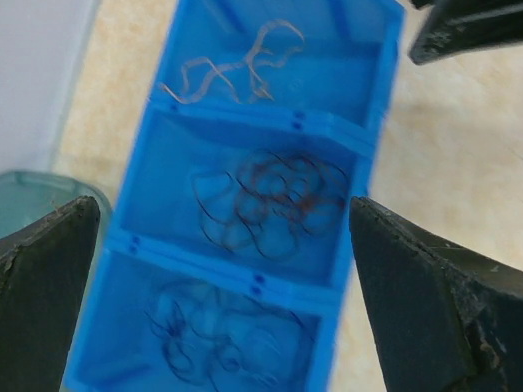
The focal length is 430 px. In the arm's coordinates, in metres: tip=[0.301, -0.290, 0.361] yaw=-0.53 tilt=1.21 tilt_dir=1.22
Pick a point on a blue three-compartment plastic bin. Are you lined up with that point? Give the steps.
Blue three-compartment plastic bin: at (210, 314)
Going straight down, the gripper lands at: (367, 260)
Error right in the picture ≈ -0.177 m
Error up in the picture ≈ -0.057 m
Picture right, in the arm's axes = (cos(yaw), sin(yaw)) = (cos(-0.53), sin(-0.53)) = (0.863, -0.506)
Picture up, in the arm's axes = (-sin(yaw), cos(yaw)) = (0.506, 0.863)
Move = error right × picture right + error up × picture up = -0.177 × (0.863, -0.506) + (-0.057) × (0.506, 0.863) = (-0.182, 0.040) m
New position = tip + move = (0.301, -0.290) + (-0.182, 0.040) = (0.119, -0.250) m
Distance to move = √((-0.182)² + 0.040²) = 0.186 m
Lined up (within 0.02 m)? 0.186 ≥ 0.02, so no
